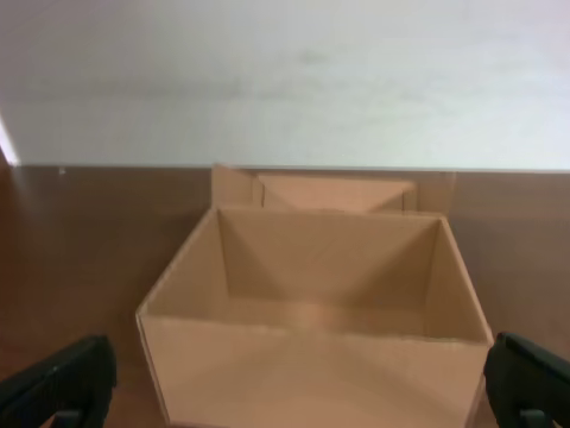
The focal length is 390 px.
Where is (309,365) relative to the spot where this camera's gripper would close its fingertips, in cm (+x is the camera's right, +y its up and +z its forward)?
(0.9, -5.2, 12.2)

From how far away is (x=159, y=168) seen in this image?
0.675 metres

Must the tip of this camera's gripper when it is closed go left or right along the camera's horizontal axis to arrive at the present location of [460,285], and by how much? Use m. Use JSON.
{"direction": "right", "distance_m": 0.108}

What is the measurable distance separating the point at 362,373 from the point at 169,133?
54.0 cm

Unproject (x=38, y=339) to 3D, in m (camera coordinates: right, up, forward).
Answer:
(-0.218, -0.112, 0.353)

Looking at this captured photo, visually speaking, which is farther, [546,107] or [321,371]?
[546,107]

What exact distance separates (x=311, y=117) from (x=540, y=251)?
364 mm

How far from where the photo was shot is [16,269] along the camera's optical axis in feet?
1.463

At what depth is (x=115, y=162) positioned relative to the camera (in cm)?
68.7

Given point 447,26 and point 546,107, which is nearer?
point 447,26

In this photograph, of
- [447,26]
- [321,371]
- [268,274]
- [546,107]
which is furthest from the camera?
[546,107]

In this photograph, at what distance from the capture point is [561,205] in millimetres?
504

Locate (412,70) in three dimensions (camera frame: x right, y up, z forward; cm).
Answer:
(18.5, 20.7, 54.7)

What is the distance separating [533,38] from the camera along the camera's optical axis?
19.85 inches

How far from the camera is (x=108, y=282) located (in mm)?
417

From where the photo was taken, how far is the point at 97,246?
477 mm

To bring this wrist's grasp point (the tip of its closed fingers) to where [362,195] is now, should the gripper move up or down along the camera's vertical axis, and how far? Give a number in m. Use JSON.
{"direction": "up", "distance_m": 0.055}

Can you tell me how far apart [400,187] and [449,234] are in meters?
0.163

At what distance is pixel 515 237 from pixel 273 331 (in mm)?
372

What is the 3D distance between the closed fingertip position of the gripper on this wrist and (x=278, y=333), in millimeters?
118

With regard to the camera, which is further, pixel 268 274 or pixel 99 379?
pixel 268 274

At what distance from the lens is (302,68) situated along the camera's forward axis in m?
0.567

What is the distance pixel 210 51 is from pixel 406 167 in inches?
13.86

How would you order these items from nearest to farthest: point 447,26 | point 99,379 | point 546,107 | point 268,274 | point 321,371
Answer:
point 99,379
point 321,371
point 268,274
point 447,26
point 546,107

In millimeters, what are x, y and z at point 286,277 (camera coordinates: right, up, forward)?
(2, -59, 358)

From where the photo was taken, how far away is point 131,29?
569 mm

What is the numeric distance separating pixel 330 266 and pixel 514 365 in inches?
10.39
